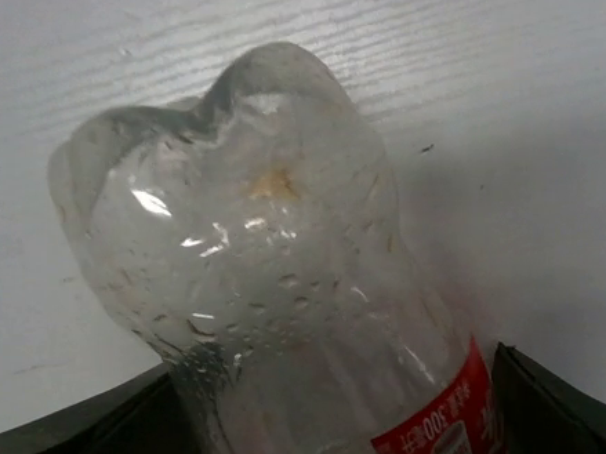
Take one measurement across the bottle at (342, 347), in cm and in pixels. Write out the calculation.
Actual span ≈ 6.1 cm
Edges: (190, 418), (442, 301)
Apparent span = √((442 − 190)² + (418 − 301)²) = 278 px
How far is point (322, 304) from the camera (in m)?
0.103
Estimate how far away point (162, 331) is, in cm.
10.7
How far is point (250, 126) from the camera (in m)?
0.106
